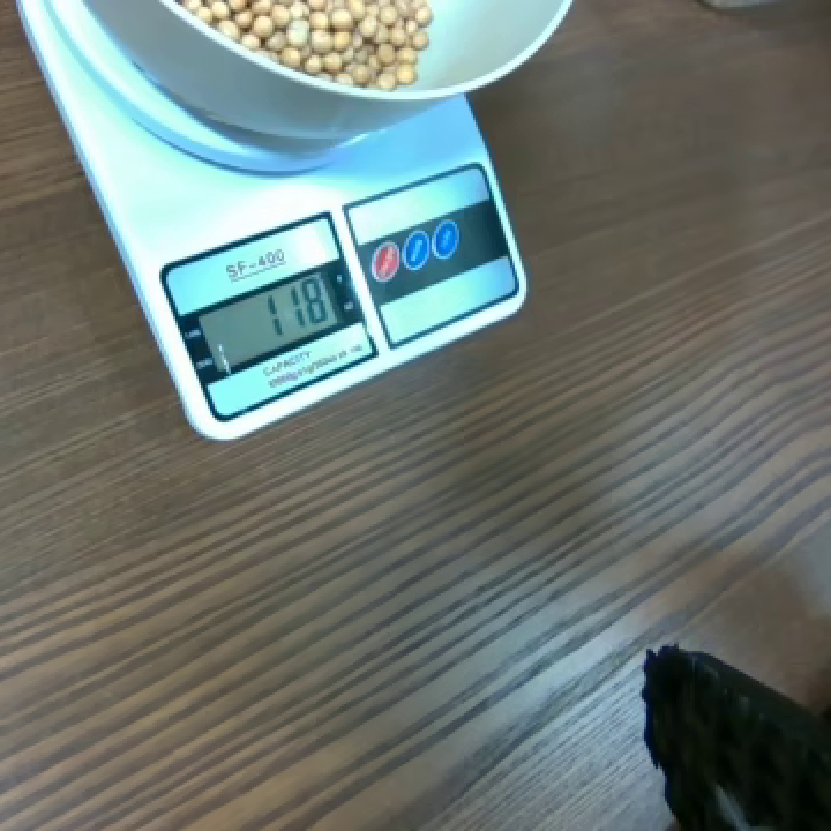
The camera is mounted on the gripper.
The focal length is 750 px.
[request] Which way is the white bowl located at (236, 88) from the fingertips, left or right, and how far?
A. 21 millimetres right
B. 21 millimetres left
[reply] B
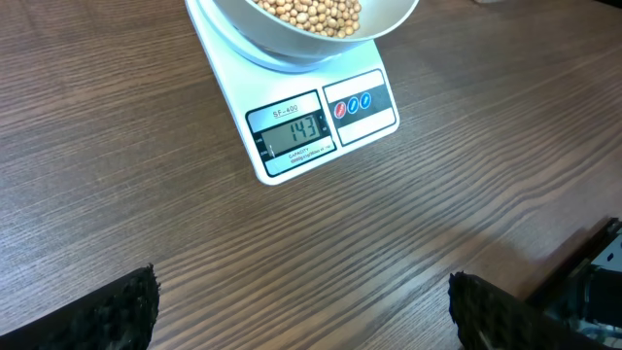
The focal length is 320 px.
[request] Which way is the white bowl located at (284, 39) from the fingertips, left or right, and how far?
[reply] 16 millimetres left
